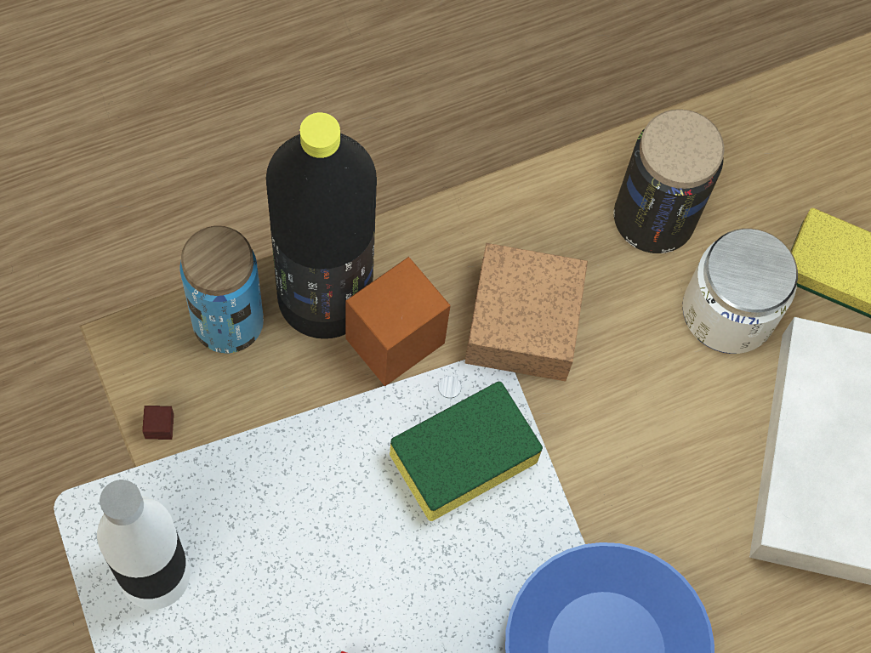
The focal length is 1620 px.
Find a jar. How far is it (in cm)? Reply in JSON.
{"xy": [740, 291], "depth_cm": 142.1}
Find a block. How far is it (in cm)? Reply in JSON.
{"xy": [396, 320], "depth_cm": 139.8}
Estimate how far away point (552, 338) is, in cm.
144.2
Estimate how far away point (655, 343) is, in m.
1.504
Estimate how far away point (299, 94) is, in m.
2.334
